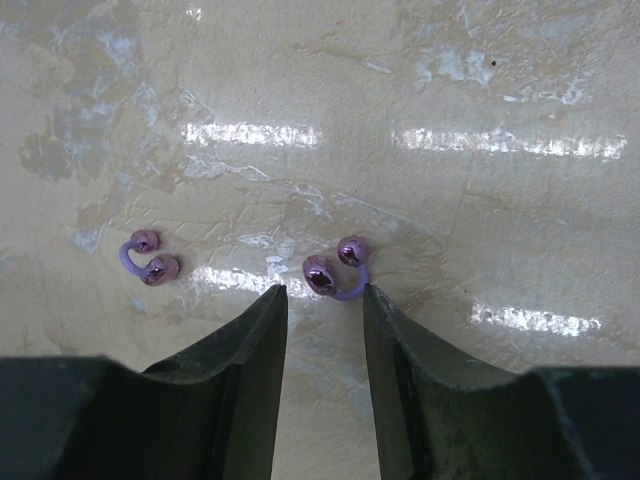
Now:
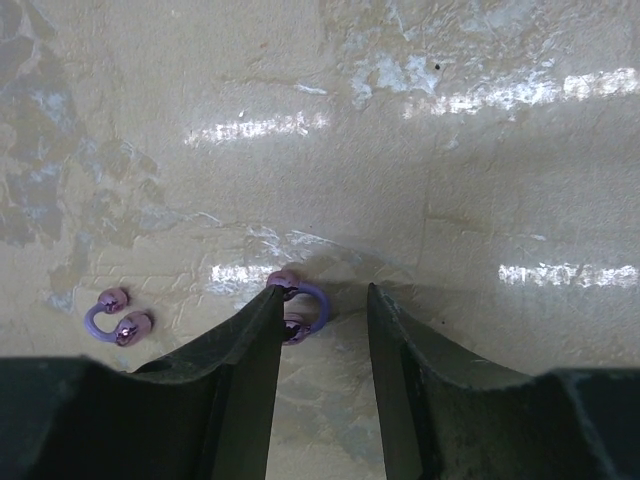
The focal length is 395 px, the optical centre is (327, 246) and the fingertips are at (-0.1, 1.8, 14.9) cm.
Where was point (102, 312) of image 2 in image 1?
[133, 250]
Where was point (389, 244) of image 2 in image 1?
[426, 214]
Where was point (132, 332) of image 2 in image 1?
[160, 272]
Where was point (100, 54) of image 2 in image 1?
[179, 8]
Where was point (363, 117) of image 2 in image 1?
[421, 98]
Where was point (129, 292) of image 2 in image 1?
[160, 236]
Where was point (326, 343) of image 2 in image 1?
[350, 303]
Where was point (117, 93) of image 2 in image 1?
[188, 46]
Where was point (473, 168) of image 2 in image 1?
[512, 154]
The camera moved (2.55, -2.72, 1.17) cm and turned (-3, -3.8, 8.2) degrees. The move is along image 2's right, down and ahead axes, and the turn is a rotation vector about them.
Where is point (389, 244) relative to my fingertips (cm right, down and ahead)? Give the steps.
Same point in image 1: (426, 214)
Lens distortion: small
With the camera's turn undone = (426, 214) rotated by (3, 3.8, -8.2) degrees = (448, 176)
Parallax in y = 176 - 244 = -68 px
Pixels from centre = 176 - 246 = -70 px
Depth = (focal length · move down - pixels from centre · move ahead) / parallax = (395 · (-2.72) - (-70) · 1.17) / (-68) = (-1074.4 - (-81.9)) / (-68) = -992.5 / (-68) = 14.6 cm
Right of the camera = (x - centre x) · depth / focal length = (389 - 327) · 14.6 / 395 = 2.3 cm
Down from the camera = (y - centre y) · depth / focal length = (244 - 246) · 14.6 / 395 = -0.1 cm
From the fingertips = (right, down, depth) - fingertips = (2.3, -0.1, 14.6) - (-0.1, 1.8, 14.9) = (2.4, -1.9, -0.3) cm
If I closed now, would that point be between the fingertips? maybe
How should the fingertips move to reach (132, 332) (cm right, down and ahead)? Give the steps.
Same point in image 1: (160, 272)
Lens distortion: small
With the camera's turn undone = (160, 272) rotated by (3, 3.8, -8.2) degrees = (194, 272)
Parallax in x = 194 - 132 = 62 px
Pixels from centre = 194 - 327 = -133 px
Depth = (focal length · move right - pixels from centre · move ahead) / parallax = (395 · 2.55 - (-133) · 1.17) / 62 = (1007.25 - (-155.61)) / 62 = 1162.86 / 62 = 18.8 cm
Right of the camera ≈ -9.4 cm
Down from the camera ≈ 4.2 cm
From the fingertips = (right, down, depth) - fingertips = (-9.4, 4.2, 18.8) - (-0.1, 1.8, 14.9) = (-9.3, 2.4, 3.9) cm
If I closed now, would that point be between the fingertips? no
